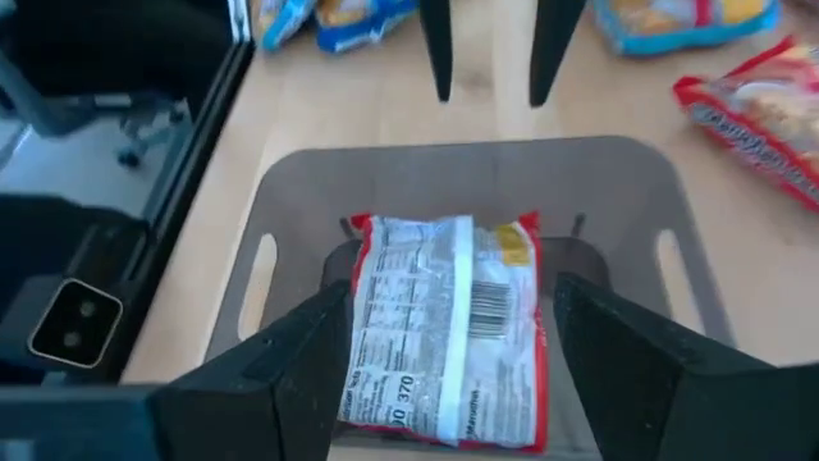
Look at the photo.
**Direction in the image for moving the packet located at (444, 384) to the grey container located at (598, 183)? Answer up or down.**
up

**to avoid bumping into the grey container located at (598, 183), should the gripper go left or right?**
left

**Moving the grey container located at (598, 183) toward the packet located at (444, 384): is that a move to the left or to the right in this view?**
left

